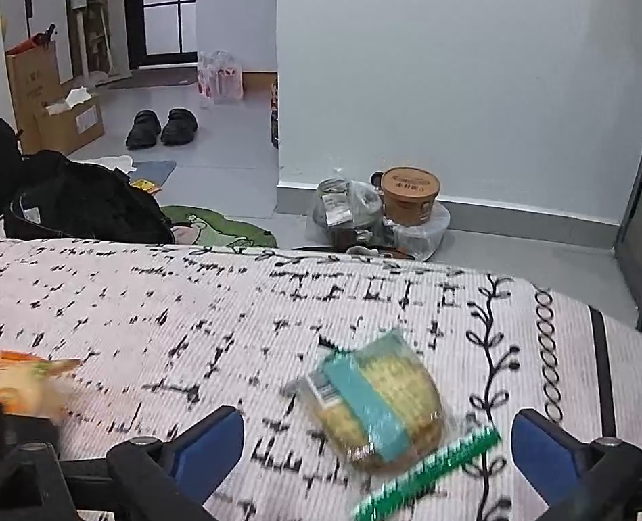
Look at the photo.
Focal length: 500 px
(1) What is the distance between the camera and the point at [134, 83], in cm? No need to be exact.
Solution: Depth: 268 cm.
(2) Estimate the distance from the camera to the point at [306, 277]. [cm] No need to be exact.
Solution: Roughly 29 cm from the viewpoint.
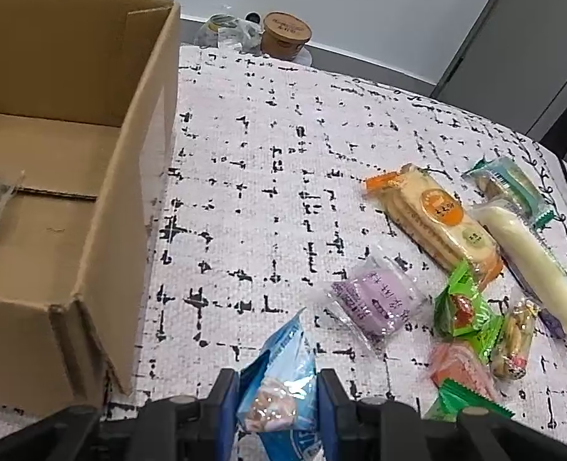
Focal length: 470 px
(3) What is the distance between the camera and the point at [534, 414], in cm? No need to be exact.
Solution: Depth: 24 cm.
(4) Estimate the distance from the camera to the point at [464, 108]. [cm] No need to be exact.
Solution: Roughly 135 cm from the viewpoint.
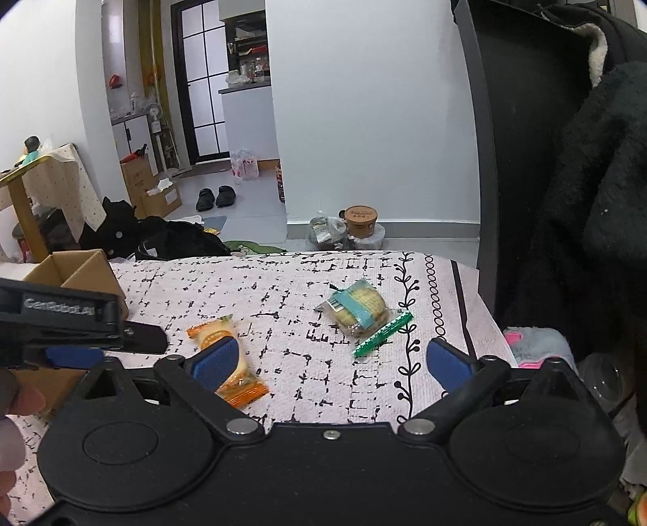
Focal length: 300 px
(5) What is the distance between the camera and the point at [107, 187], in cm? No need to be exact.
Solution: Depth: 140 cm.
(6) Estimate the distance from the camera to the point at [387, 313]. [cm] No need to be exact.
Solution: Roughly 27 cm from the viewpoint.
